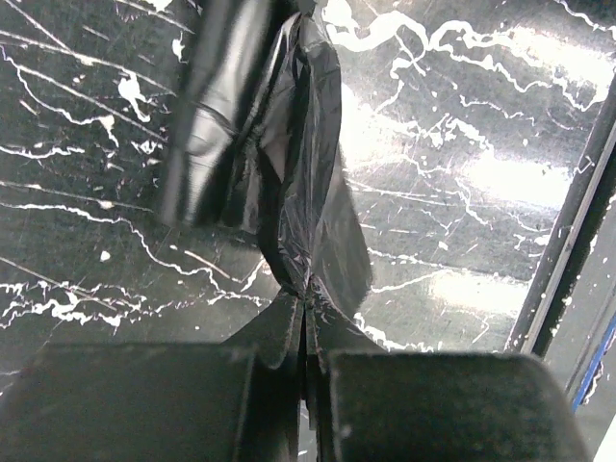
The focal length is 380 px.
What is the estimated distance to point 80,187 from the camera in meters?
0.180

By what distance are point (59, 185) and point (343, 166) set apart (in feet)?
0.472

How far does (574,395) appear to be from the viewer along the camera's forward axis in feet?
1.093

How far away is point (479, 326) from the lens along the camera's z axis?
0.921 ft

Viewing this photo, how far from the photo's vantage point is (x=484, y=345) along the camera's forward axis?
288mm

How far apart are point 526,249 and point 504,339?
74mm

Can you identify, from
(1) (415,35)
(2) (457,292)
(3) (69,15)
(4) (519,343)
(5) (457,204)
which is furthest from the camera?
(4) (519,343)

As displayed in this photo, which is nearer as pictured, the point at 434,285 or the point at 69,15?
the point at 69,15

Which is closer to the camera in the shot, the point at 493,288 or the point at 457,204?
the point at 457,204

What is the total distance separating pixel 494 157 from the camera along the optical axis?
242 mm

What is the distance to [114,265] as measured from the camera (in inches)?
7.63

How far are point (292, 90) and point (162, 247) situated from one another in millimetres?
105

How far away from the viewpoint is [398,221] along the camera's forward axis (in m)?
0.235

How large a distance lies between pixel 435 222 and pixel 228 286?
5.37 inches

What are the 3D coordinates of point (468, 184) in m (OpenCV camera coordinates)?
(0.103, -0.033, 0.242)

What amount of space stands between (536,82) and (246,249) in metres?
0.210

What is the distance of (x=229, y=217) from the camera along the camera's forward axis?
0.199m

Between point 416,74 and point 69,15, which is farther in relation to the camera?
point 416,74

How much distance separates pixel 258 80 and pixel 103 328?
6.04 inches

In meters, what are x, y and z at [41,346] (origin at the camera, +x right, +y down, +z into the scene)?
(-0.140, 0.058, 0.195)

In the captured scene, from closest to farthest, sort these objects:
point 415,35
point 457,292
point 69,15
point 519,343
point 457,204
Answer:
point 69,15, point 415,35, point 457,204, point 457,292, point 519,343

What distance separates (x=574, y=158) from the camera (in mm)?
262

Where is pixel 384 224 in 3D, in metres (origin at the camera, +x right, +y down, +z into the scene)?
(0.047, -0.006, 0.233)
